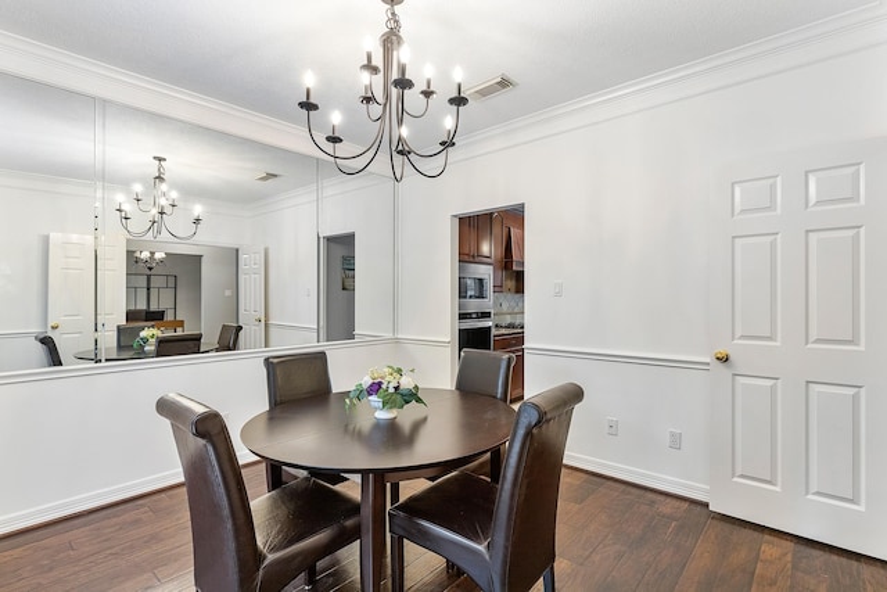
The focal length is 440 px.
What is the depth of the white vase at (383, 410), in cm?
199.8
